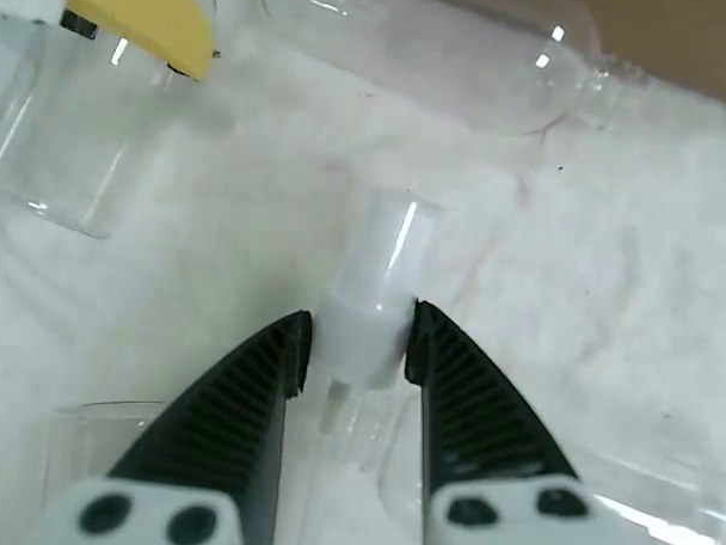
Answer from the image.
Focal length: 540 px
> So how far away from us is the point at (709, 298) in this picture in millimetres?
156 millimeters
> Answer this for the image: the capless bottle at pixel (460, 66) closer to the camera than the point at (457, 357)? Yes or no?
no
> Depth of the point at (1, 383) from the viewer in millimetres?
172 millimeters
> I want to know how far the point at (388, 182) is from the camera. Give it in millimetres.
173 millimeters
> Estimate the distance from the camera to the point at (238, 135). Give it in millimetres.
182 millimeters
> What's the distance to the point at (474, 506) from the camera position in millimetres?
79 millimeters
